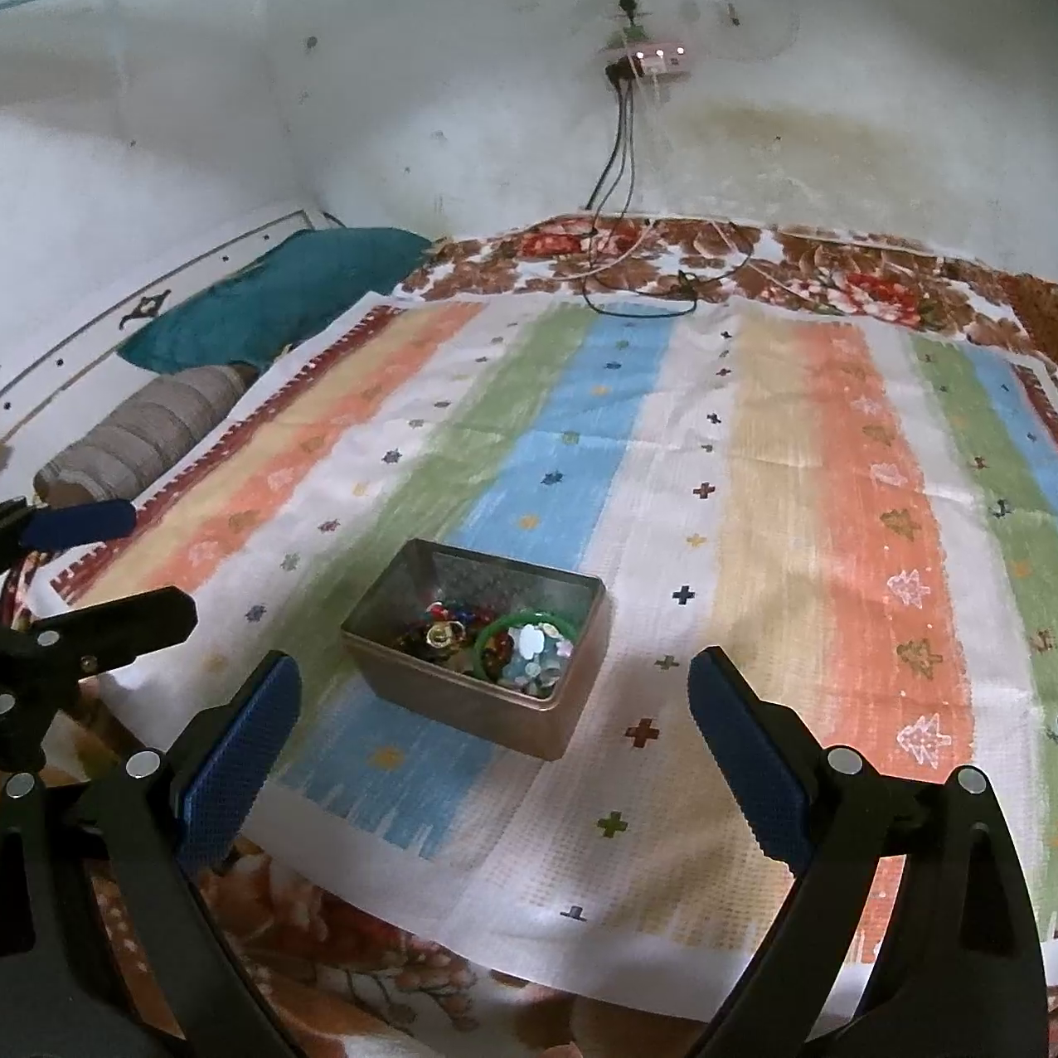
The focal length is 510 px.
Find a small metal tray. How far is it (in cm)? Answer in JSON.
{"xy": [428, 573], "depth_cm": 36.4}
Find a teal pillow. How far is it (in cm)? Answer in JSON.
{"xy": [285, 296], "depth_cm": 86.6}
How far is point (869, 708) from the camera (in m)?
0.245
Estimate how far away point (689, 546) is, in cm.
37.8
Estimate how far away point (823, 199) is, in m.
0.714
